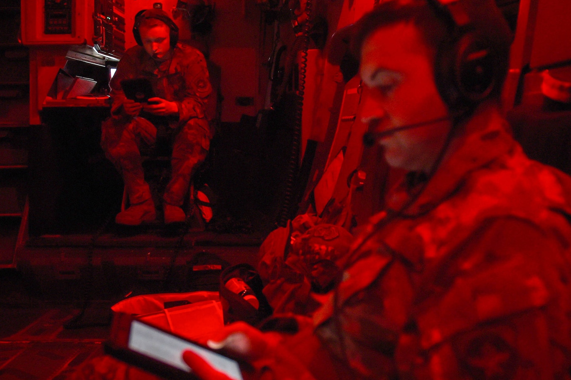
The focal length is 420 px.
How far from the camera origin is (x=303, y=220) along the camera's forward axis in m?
2.01

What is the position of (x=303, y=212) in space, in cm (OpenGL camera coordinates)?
(13, -15, -275)

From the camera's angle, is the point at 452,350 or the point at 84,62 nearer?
the point at 452,350

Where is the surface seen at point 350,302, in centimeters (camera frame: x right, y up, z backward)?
(11, -19, -71)

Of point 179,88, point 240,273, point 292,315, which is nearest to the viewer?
point 292,315

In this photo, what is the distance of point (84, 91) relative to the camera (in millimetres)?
3834

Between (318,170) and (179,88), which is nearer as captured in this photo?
(318,170)

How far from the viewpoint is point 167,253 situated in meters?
2.89

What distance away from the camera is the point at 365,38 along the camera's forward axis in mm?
776

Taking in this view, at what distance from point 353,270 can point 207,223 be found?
2.73m

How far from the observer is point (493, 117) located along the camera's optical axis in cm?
72

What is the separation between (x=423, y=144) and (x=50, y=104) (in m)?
3.28

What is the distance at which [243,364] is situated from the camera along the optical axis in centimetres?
86

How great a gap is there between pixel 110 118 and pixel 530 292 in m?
3.24

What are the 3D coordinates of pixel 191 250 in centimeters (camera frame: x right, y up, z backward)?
(-63, -41, -292)

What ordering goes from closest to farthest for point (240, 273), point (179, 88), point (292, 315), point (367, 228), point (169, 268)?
point (367, 228) → point (292, 315) → point (240, 273) → point (169, 268) → point (179, 88)

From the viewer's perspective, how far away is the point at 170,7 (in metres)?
5.00

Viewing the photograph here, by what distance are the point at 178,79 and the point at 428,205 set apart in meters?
3.14

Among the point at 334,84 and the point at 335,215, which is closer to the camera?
the point at 335,215

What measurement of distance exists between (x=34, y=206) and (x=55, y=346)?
3.88 feet

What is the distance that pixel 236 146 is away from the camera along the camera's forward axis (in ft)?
14.2

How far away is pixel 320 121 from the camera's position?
3.06m

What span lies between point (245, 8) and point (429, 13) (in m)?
4.68
